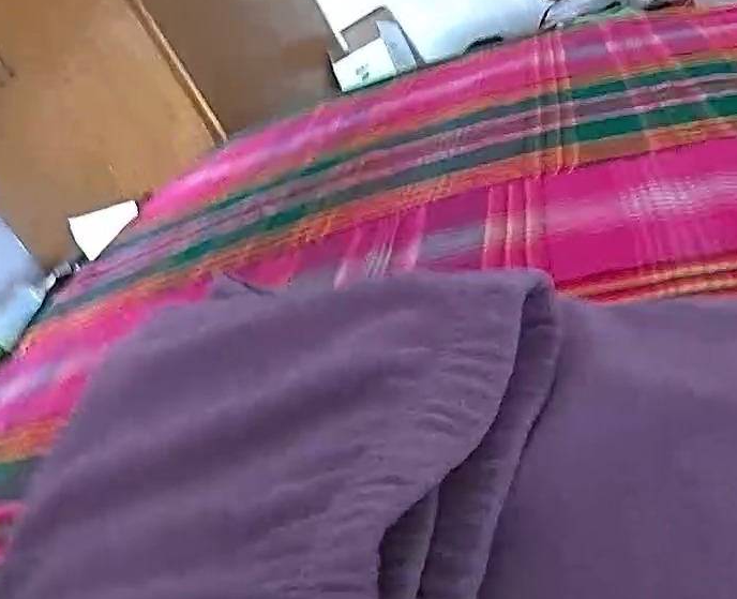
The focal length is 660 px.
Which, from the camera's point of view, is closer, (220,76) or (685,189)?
(685,189)

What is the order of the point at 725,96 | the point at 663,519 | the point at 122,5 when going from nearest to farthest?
the point at 663,519 → the point at 725,96 → the point at 122,5

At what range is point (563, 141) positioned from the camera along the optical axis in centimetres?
34.7

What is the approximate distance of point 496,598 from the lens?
12.8 centimetres

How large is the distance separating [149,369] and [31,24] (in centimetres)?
123.3

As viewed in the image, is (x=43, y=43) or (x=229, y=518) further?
(x=43, y=43)

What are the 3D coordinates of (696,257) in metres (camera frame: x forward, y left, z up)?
(0.220, -0.118, 0.021)

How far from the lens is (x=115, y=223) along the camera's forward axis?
0.790 meters

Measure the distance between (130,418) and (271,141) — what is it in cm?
44.4

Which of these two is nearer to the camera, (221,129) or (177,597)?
(177,597)

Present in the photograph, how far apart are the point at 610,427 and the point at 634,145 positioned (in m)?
0.211

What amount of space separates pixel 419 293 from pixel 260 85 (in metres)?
1.241

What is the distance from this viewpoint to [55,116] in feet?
4.230

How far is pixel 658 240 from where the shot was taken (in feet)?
0.782

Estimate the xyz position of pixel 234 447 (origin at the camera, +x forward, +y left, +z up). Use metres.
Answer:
(0.185, 0.039, -0.042)

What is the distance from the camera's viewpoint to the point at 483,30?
1431mm

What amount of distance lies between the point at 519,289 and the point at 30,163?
5.041 ft

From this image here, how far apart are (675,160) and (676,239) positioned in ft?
0.238

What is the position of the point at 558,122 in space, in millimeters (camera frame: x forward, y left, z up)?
(374, -111, 110)

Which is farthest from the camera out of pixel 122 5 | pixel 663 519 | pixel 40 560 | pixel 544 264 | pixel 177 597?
pixel 122 5

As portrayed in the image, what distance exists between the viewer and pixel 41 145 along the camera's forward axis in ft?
4.487

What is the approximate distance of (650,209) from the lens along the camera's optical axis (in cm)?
25.8

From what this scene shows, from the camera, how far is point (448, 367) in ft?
0.565
